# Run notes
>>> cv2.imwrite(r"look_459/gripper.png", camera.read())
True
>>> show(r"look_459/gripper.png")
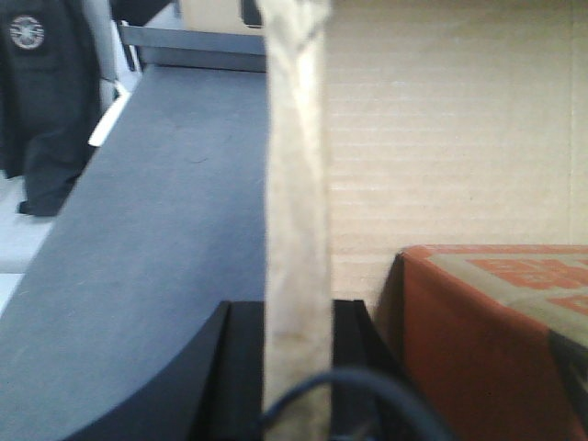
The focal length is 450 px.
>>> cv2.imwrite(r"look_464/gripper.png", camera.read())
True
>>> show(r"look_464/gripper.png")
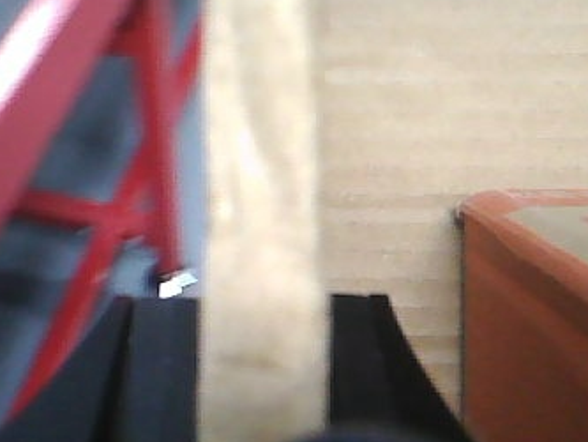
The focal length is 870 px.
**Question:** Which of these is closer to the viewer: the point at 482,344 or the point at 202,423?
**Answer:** point at 202,423

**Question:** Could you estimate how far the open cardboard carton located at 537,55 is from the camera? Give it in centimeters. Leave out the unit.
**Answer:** 26.3

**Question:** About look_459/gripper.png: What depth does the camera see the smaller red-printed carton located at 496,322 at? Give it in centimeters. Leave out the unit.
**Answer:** 15.3

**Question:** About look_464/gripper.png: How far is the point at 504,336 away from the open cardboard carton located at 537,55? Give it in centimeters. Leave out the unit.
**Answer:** 8.3

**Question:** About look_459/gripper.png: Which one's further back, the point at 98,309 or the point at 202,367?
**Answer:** point at 98,309

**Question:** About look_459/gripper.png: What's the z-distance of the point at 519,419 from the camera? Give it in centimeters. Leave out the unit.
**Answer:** 14.6

